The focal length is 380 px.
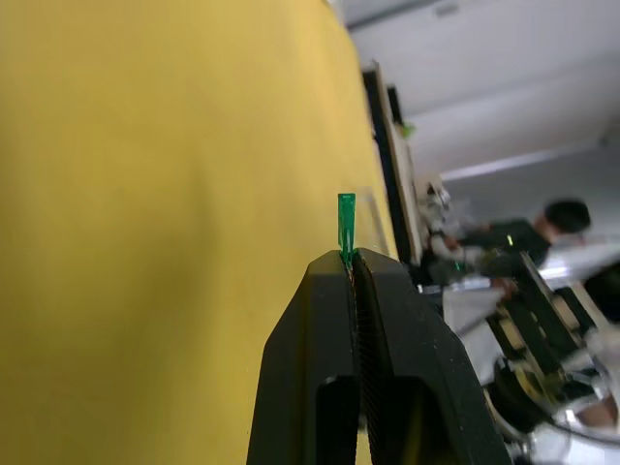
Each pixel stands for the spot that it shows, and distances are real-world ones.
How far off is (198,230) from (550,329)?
23.1 cm

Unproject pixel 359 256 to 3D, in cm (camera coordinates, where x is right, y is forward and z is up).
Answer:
(1.2, 8.9, -0.5)

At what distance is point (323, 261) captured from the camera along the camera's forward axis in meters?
0.086

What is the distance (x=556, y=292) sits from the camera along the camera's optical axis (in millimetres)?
250

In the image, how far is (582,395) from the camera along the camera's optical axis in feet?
0.832

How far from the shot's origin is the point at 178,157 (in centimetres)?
14.9

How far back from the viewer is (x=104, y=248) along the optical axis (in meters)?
0.107

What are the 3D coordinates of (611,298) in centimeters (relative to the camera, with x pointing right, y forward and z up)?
(19.1, 23.8, -4.2)

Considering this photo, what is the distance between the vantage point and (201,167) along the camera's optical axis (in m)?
0.163

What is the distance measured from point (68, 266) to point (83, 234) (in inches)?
0.40

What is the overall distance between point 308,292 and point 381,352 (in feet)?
0.057

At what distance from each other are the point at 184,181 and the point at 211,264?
0.112 feet

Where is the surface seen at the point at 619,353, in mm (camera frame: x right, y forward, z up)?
(192, 233, -74)

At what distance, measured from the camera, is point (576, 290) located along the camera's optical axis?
0.247 m

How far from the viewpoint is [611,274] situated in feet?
0.788

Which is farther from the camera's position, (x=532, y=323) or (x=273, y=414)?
(x=532, y=323)

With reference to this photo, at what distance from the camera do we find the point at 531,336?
256 mm

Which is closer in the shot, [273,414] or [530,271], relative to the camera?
[273,414]

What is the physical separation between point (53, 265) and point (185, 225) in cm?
5.3

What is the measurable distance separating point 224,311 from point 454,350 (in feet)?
0.348
